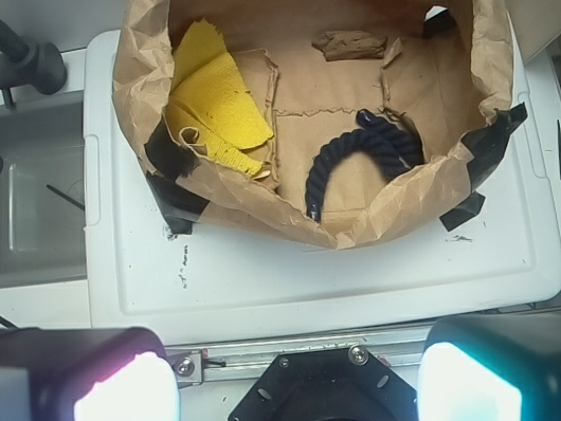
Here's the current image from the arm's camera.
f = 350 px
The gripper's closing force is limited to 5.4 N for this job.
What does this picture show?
It shows a view from above a gripper, looking into an open paper bag with a few items inside, next to a grey sink.
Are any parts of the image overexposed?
Yes, the glowing areas near the two lower corners are washed out to white.
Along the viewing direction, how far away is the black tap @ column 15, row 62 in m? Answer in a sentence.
Relative to the camera, the black tap @ column 15, row 62 sits at a depth of 0.335 m.
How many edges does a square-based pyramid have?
A square-based pyramid has eight edges.
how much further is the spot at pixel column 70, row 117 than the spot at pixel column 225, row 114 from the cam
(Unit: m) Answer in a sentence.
The distance from the camera to the spot at pixel column 70, row 117 exceeds that to the spot at pixel column 225, row 114 by 0.072 m.
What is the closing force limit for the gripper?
5.4 N
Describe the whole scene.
An open brown paper bag, held with black tape, sits on a white plastic surface and holds a yellow piece of material, a dark blue twisted rope and a brown piece that looks like wood or bark. A grey sink basin is on the left. Dark gripper parts with pink and cyan glows are along the bottom edge.
